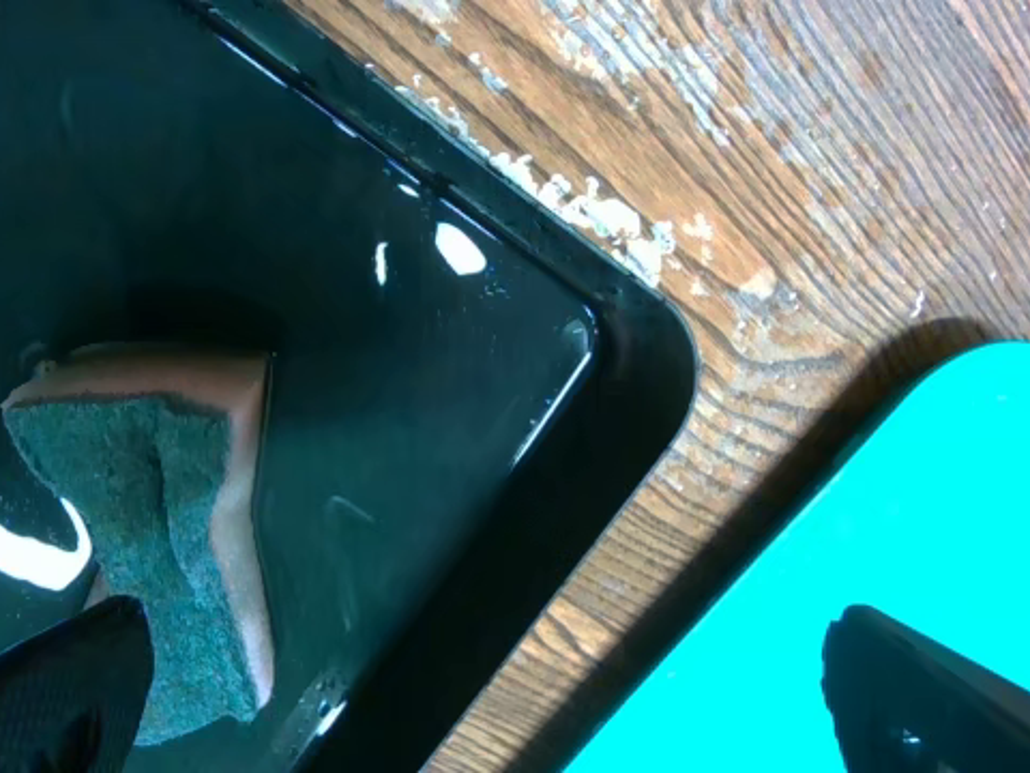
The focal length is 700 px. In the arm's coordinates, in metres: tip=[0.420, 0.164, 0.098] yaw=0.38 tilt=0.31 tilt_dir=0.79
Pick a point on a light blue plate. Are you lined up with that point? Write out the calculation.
Light blue plate: pixel (986, 527)
Where the gripper would land: (382, 393)
Error right in the image ≈ 0.234 m
Error up in the image ≈ -0.077 m
Image right, in the arm's axes = (cos(yaw), sin(yaw)) = (cos(0.38), sin(0.38)) = (0.929, 0.371)
Image up, in the arm's axes = (-sin(yaw), cos(yaw)) = (-0.371, 0.929)
Move = error right · image right + error up · image up = 0.234 · (0.929, 0.371) + (-0.077) · (-0.371, 0.929) = (0.246, 0.015) m
New position = tip + move = (0.420, 0.164) + (0.246, 0.015) = (0.666, 0.179) m
Distance to move = √(0.246² + 0.015²) = 0.246 m
Lined up (within 0.02 m)? 0.246 ≥ 0.02, so no
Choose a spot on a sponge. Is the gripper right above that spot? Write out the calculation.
Sponge: pixel (131, 421)
Where the gripper would land: (382, 393)
Error right in the image ≈ -0.055 m
Error up in the image ≈ 0.008 m, after correcting for the viewing angle (in raw pixels, the point is below the landing spot)
Image right, in the arm's axes = (cos(yaw), sin(yaw)) = (cos(0.38), sin(0.38)) = (0.929, 0.371)
Image up, in the arm's axes = (-sin(yaw), cos(yaw)) = (-0.371, 0.929)
Move = error right · image right + error up · image up = -0.055 · (0.929, 0.371) + 0.008 · (-0.371, 0.929) = (-0.054, -0.013) m
New position = tip + move = (0.420, 0.164) + (-0.054, -0.013) = (0.366, 0.151) m
Distance to move = √((-0.054)² + (-0.013)²) = 0.056 m
Lined up (within 0.02 m)? 0.056 ≥ 0.02, so no
